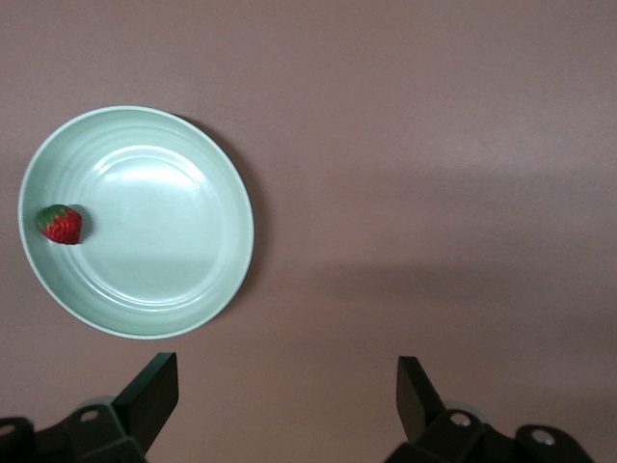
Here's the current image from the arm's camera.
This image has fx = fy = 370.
<question>Estimate the real-world distance between the point at (x=573, y=289) and the point at (x=180, y=37). A rough figure will do.</question>
<answer>0.42 metres</answer>
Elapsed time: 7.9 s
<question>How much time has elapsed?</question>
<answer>The elapsed time is 7.9 s.</answer>
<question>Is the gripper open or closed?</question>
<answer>It's open.</answer>
<question>For the log: distance between the pale green plate seen at (x=134, y=220) and the point at (x=519, y=424)? A rough figure will do.</question>
<answer>0.42 metres</answer>
<question>What distance separates the point at (x=566, y=248) from the camera? A rough figure will do.</question>
<answer>0.34 metres</answer>
<question>Depth reading at the pale green plate seen at (x=134, y=220)? A rough figure will do.</question>
<answer>0.33 metres</answer>
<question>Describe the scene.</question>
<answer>A pale green plate sits on a plain brownish-pink surface, with a red strawberry near its left edge. Two dark gripper fingers reach in from the bottom of the view. The right side of the surface is empty apart from soft shadows and reflections.</answer>
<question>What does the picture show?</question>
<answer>It shows a strawberry on a pale green plate, seen from above with two dark gripper fingers at the bottom.</answer>
